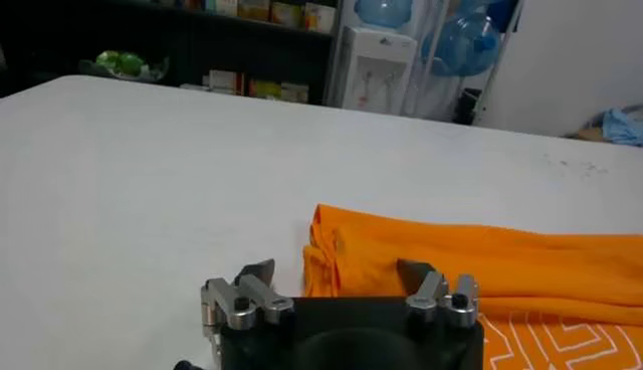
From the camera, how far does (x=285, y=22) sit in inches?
64.18

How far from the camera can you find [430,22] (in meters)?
1.676

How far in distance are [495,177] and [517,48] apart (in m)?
1.860

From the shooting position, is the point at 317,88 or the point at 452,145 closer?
the point at 452,145

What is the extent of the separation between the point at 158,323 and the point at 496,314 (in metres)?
0.223

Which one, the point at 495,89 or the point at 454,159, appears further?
the point at 495,89

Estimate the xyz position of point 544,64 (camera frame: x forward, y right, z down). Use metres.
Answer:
(1.959, 1.316, -0.738)

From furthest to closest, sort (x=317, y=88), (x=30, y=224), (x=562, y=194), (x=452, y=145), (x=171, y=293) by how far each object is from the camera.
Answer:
(x=317, y=88) > (x=452, y=145) > (x=562, y=194) > (x=30, y=224) > (x=171, y=293)

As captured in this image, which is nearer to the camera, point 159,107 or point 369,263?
point 369,263

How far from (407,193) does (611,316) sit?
0.204 metres

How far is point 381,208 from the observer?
1.134 ft

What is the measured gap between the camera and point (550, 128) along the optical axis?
2.171 meters

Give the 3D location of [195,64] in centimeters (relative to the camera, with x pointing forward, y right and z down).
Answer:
(176.7, -69.5, -66.2)

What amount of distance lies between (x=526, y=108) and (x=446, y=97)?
1.820 feet

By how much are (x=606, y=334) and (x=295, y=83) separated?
175.9 cm

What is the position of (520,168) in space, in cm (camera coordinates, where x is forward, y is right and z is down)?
(51.6, 30.9, -3.1)

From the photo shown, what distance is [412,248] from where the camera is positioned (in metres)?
0.279

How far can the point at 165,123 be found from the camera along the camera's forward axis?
0.448 meters

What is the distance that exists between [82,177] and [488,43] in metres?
1.553

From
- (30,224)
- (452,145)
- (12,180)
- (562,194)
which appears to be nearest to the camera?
(30,224)

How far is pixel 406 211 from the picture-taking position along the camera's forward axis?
0.347 meters

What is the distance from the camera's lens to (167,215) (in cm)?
28.4

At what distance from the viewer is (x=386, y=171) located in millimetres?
427
